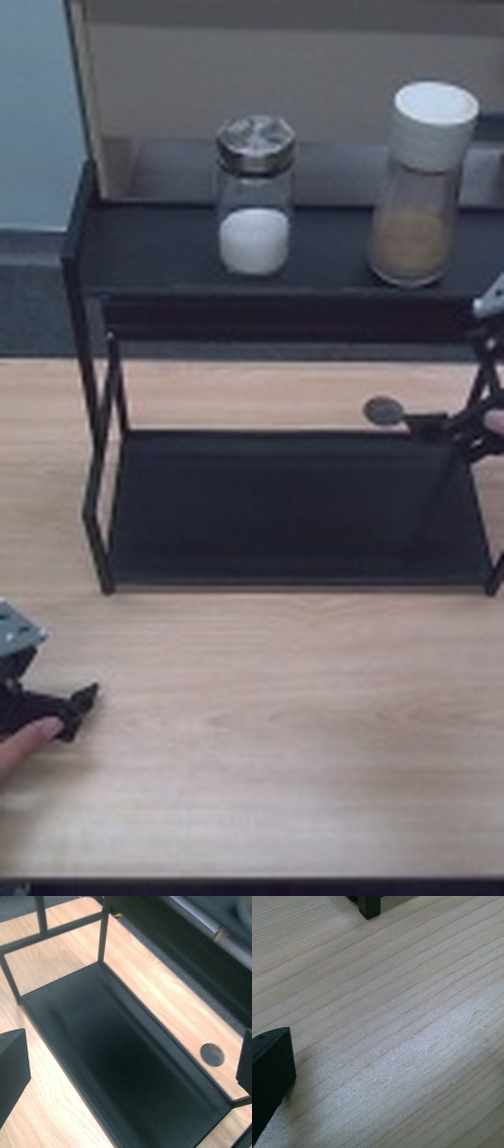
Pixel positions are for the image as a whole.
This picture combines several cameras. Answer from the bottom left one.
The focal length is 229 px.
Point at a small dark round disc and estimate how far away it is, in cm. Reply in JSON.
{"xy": [212, 1053], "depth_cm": 43.6}
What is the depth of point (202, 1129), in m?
0.353
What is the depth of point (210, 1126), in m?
0.357
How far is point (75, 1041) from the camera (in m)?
0.401
